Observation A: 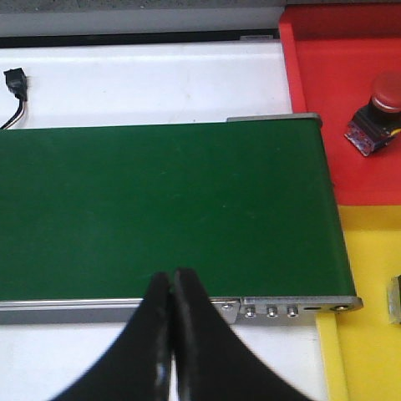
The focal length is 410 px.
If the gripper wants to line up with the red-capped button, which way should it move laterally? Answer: Right.
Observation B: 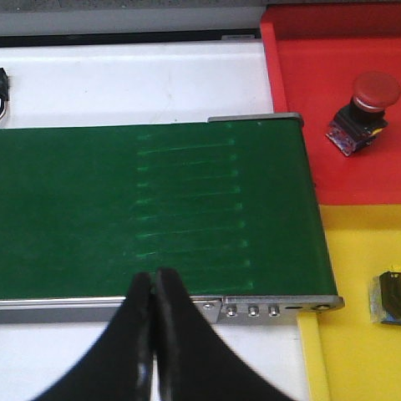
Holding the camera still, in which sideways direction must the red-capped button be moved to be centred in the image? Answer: Left.
